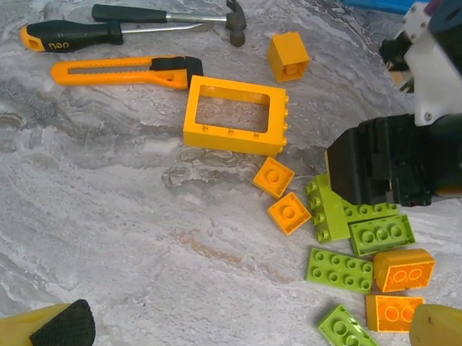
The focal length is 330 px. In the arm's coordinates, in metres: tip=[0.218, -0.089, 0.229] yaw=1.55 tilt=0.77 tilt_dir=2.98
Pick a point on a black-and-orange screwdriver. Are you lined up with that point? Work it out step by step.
Black-and-orange screwdriver: pixel (65, 35)
Spot straight below the gripper: (216, 311)
Offset right in the image ≈ -0.165 m
Offset up in the image ≈ 0.267 m
Image right, in the arm's axes = (cos(yaw), sin(yaw)) = (cos(1.55), sin(1.55)) = (0.021, 1.000)
Image up, in the arm's axes = (-sin(yaw), cos(yaw)) = (-1.000, 0.021)
Move = offset right · image right + offset up · image up = -0.165 · (0.021, 1.000) + 0.267 · (-1.000, 0.021) = (-0.270, -0.159) m
Goal = tip + move = (0.218, -0.089) + (-0.270, -0.159) = (-0.052, -0.248) m
Length of the move = √((-0.270)² + (-0.159)²) = 0.313 m
Lined up (within 0.02 m)? 0.313 ≥ 0.02, so no
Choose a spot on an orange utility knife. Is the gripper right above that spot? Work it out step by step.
Orange utility knife: pixel (124, 70)
Spot straight below the gripper: (216, 311)
Offset right in the image ≈ -0.106 m
Offset up in the image ≈ 0.242 m
Image right, in the arm's axes = (cos(yaw), sin(yaw)) = (cos(1.55), sin(1.55)) = (0.021, 1.000)
Image up, in the arm's axes = (-sin(yaw), cos(yaw)) = (-1.000, 0.021)
Move = offset right · image right + offset up · image up = -0.106 · (0.021, 1.000) + 0.242 · (-1.000, 0.021) = (-0.244, -0.101) m
Goal = tip + move = (0.218, -0.089) + (-0.244, -0.101) = (-0.026, -0.190) m
Length of the move = √((-0.244)² + (-0.101)²) = 0.264 m
Lined up (within 0.02 m)? 0.264 ≥ 0.02, so no
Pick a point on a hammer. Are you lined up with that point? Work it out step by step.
Hammer: pixel (174, 15)
Spot straight below the gripper: (216, 311)
Offset right in the image ≈ -0.059 m
Offset up in the image ≈ 0.318 m
Image right, in the arm's axes = (cos(yaw), sin(yaw)) = (cos(1.55), sin(1.55)) = (0.021, 1.000)
Image up, in the arm's axes = (-sin(yaw), cos(yaw)) = (-1.000, 0.021)
Move = offset right · image right + offset up · image up = -0.059 · (0.021, 1.000) + 0.318 · (-1.000, 0.021) = (-0.319, -0.052) m
Goal = tip + move = (0.218, -0.089) + (-0.319, -0.052) = (-0.101, -0.141) m
Length of the move = √((-0.319)² + (-0.052)²) = 0.323 m
Lined up (within 0.02 m)? 0.323 ≥ 0.02, so no
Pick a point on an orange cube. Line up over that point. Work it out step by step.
Orange cube: pixel (288, 56)
Spot straight below the gripper: (216, 311)
Offset right in the image ≈ 0.068 m
Offset up in the image ≈ 0.259 m
Image right, in the arm's axes = (cos(yaw), sin(yaw)) = (cos(1.55), sin(1.55)) = (0.021, 1.000)
Image up, in the arm's axes = (-sin(yaw), cos(yaw)) = (-1.000, 0.021)
Move = offset right · image right + offset up · image up = 0.068 · (0.021, 1.000) + 0.259 · (-1.000, 0.021) = (-0.258, 0.073) m
Goal = tip + move = (0.218, -0.089) + (-0.258, 0.073) = (-0.040, -0.016) m
Length of the move = √((-0.258)² + 0.073²) = 0.268 m
Lined up to begin with (within 0.02 m)? 0.268 ≥ 0.02, so no
